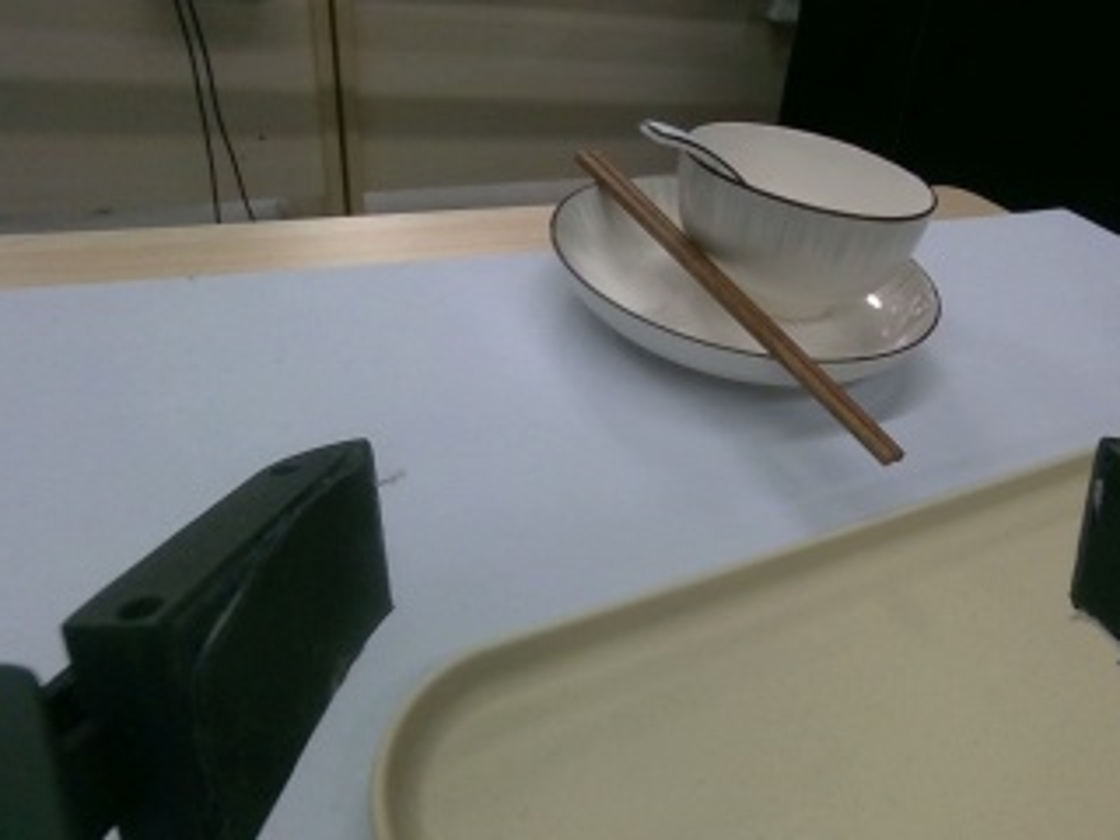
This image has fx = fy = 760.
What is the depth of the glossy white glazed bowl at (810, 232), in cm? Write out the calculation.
Real size ≈ 10.2 cm
Edges: (681, 162), (900, 272)
Size in the image = √((900 - 681)² + (272 - 162)²) = 245 px
Distance from the camera = focal length · real size / size in the image = 760 · 10.2 / 245 = 31.6 cm
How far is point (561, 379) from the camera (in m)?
0.30
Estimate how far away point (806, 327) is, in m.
0.35
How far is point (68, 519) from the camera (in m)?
0.21
